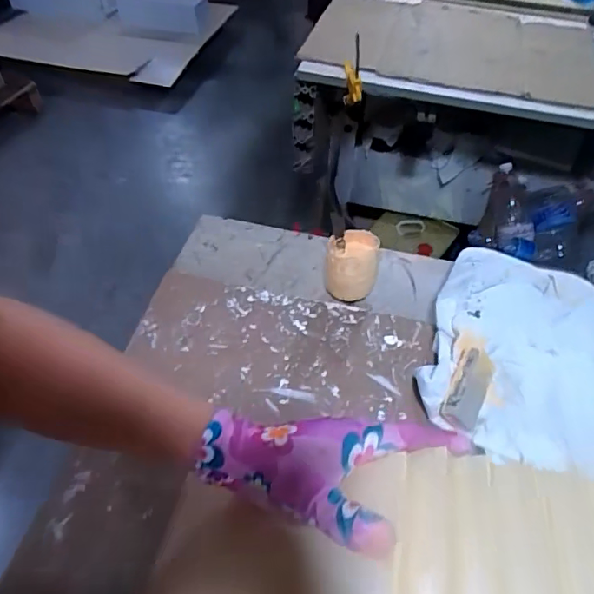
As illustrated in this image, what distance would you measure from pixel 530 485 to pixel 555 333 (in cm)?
26.6

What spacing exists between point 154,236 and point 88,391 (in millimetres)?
1957

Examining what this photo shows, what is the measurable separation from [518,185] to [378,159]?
1.340ft

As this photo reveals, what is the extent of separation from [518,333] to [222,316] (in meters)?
0.317

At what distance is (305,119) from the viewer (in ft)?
3.732

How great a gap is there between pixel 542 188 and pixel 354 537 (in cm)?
132.4

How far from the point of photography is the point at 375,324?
1.793 ft

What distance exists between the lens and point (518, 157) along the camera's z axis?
142.3 centimetres

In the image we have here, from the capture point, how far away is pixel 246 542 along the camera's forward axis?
0.328 metres

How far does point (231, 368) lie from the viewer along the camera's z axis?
1.632 feet

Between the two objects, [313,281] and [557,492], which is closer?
[557,492]

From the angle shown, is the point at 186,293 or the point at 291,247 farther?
the point at 291,247

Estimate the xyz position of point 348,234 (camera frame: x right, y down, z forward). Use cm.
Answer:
(5.8, -7.0, 54.5)

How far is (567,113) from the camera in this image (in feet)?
3.182

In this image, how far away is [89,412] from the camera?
34.6cm

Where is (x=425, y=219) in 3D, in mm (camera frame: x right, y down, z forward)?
(423, -255, 1602)

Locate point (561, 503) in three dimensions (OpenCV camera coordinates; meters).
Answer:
(0.163, 0.127, 0.301)

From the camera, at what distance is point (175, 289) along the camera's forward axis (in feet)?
1.841

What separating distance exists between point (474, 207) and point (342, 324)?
1.117 meters

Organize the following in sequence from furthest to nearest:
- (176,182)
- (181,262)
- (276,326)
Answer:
1. (176,182)
2. (181,262)
3. (276,326)

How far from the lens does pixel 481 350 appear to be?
45.8 centimetres

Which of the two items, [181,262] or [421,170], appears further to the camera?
[421,170]

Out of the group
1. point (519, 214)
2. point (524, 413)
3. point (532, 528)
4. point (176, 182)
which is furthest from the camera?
point (176, 182)
